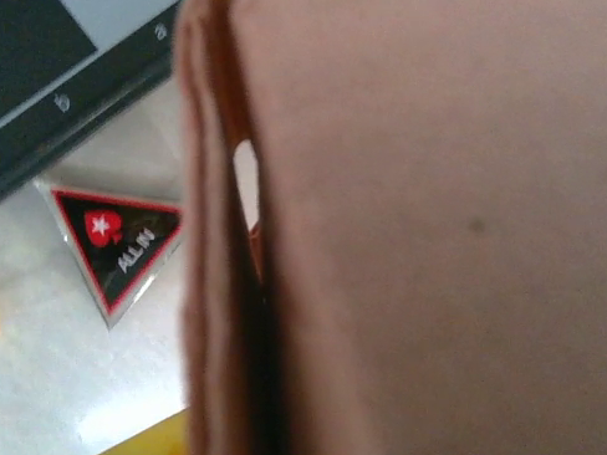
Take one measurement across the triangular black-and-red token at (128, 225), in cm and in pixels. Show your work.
Physical size ≈ 4.4 cm
Edges: (75, 253), (171, 204)
Apparent size = √((171 − 75)² + (253 − 204)²) = 108 px
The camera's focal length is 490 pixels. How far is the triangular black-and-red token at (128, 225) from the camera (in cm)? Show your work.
Distance from the camera = focal length × physical size ÷ apparent size = 490 × 4.4 ÷ 108 = 20.0 cm
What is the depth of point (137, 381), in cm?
23.0
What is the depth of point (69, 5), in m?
0.152
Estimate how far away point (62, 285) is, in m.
0.209
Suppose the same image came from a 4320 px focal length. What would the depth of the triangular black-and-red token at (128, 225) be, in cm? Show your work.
Distance from the camera = focal length × physical size ÷ apparent size = 4320 × 4.4 ÷ 108 = 176.0 cm
